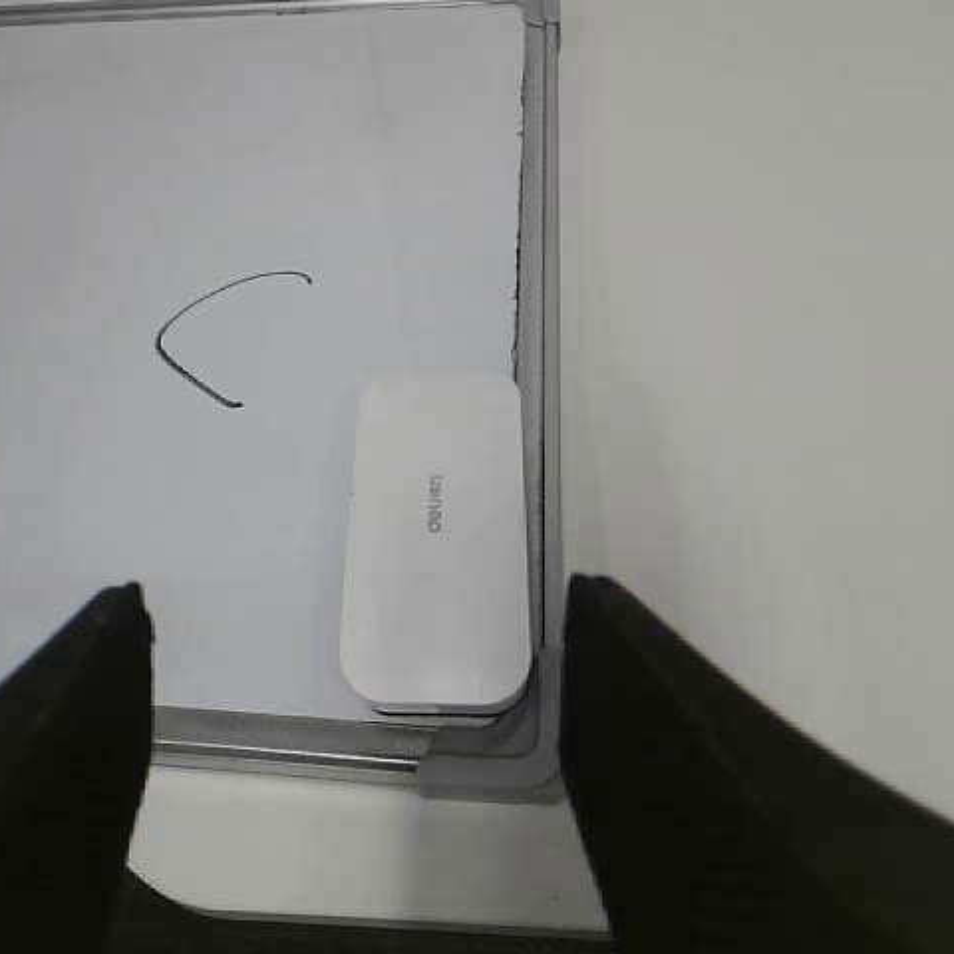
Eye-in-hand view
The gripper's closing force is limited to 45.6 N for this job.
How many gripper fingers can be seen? Two fingers.
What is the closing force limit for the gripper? The gripper's closing force limit is 45.6 N.
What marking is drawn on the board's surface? A single dark, curved line with a bend on its left side is drawn on it.
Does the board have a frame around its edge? Yes, it does.
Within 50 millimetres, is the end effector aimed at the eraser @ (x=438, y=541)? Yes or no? No
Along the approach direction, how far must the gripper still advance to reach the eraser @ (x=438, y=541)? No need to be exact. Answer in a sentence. The eraser @ (x=438, y=541) is 190 millimetres ahead.
